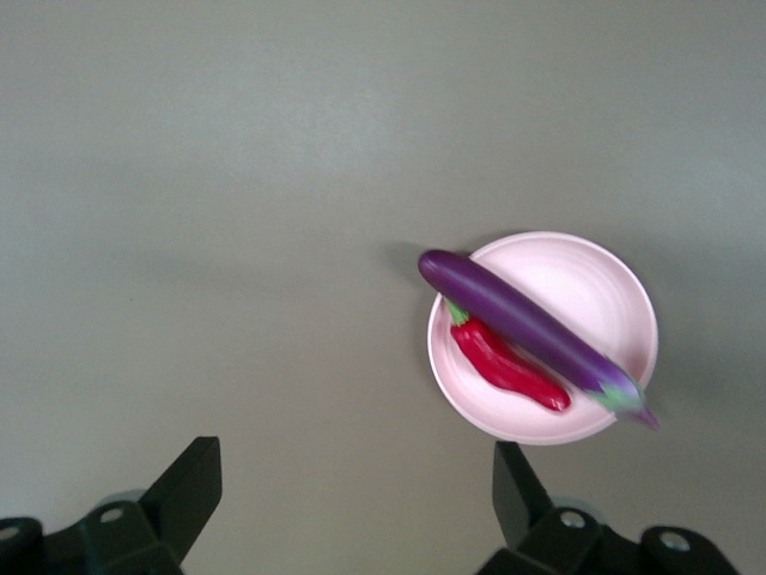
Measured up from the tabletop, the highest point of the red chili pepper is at 5 cm.
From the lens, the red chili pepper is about 41 cm away.
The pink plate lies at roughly 42 cm from the camera.
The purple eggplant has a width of 4 cm.
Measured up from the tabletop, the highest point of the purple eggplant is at 7 cm.
